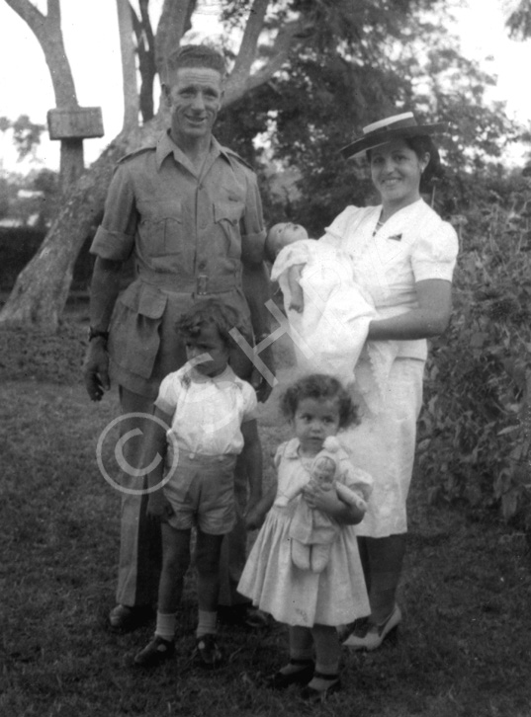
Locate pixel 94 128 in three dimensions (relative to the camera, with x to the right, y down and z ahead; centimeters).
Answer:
(-219, -294, 1239)

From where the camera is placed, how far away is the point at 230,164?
4074 millimetres

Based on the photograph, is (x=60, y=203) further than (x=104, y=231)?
Yes

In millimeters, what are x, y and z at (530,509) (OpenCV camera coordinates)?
(1463, 832, 5352)

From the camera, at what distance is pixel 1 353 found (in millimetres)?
10359

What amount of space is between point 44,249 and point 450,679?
9.77 metres

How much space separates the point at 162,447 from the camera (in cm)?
371

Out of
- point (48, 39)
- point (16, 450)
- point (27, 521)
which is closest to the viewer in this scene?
point (27, 521)

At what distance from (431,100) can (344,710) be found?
15461 millimetres

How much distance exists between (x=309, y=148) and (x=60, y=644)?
572 inches

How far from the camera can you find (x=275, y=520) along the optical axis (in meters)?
3.49

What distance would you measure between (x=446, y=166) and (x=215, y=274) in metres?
13.9

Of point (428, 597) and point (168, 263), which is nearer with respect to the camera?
point (168, 263)

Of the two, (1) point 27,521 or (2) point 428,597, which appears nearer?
(2) point 428,597

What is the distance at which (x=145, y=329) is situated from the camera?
3.95 meters

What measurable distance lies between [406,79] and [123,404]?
13930 mm

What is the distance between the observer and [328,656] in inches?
138

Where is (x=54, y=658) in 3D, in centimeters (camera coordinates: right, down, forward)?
(-83, 119, 384)

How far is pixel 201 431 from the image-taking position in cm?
361

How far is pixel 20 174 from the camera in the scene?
69.7ft

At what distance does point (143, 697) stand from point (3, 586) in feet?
4.56

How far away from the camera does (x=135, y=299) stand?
3.98m

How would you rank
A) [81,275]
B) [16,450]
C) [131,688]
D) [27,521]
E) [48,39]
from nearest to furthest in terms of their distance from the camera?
[131,688] < [27,521] < [16,450] < [48,39] < [81,275]
